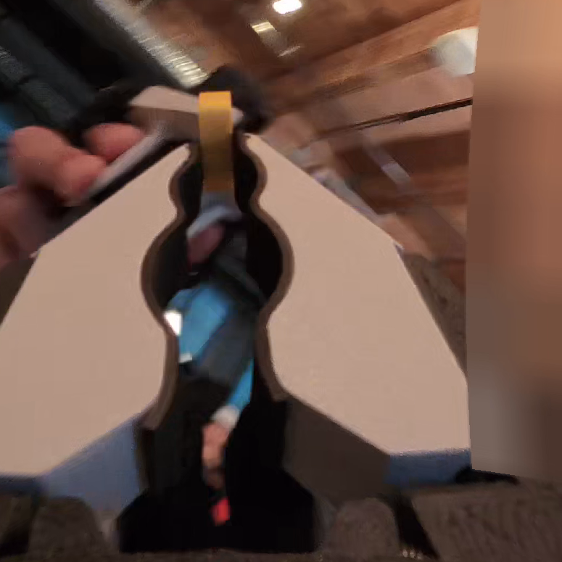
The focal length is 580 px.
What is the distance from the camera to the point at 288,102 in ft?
13.590

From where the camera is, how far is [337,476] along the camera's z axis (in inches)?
2.89

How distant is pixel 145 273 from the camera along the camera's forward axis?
9.1cm

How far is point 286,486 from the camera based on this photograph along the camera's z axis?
1.130ft

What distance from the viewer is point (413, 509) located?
0.067m

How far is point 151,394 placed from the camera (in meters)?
0.073

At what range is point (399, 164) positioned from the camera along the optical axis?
15.787 ft

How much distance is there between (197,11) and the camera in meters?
4.295
